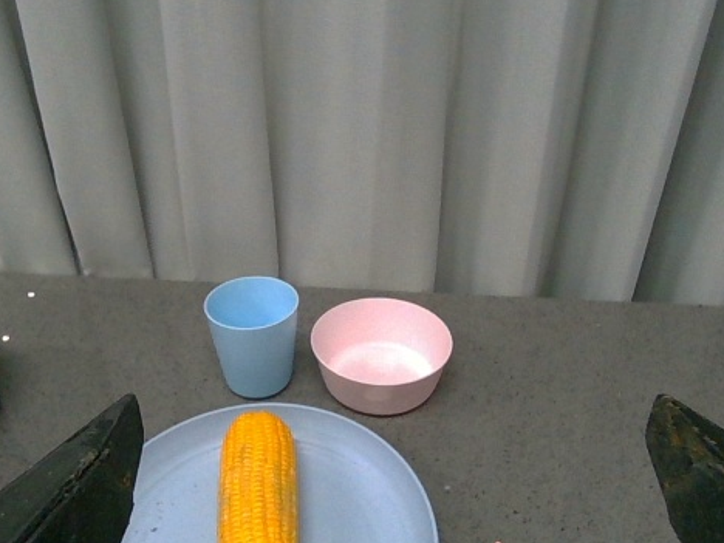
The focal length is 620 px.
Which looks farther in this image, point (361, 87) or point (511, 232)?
point (511, 232)

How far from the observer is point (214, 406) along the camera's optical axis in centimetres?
51.7

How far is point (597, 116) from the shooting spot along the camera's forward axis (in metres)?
0.61

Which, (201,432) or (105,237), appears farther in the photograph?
(105,237)

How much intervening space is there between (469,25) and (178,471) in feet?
1.49

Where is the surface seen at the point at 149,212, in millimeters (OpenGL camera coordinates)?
(-232, 64, -660)

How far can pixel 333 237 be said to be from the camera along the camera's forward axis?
656 millimetres

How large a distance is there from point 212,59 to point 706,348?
0.54 meters

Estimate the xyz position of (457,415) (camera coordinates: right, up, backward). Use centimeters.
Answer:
(7.8, -11.9, -51.5)

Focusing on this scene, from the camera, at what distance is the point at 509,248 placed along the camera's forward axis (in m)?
0.66

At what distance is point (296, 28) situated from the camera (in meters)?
0.55

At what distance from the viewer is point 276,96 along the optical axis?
58.7cm

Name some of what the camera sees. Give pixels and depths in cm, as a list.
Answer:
- corn (259, 517): 36.6 cm

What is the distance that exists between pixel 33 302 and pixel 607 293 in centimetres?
62.2

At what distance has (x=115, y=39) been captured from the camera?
0.56 m

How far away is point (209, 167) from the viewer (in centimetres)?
60.0

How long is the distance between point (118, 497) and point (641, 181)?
24.33 inches

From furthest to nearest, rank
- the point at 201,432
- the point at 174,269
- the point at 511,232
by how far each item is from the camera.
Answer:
the point at 174,269, the point at 511,232, the point at 201,432
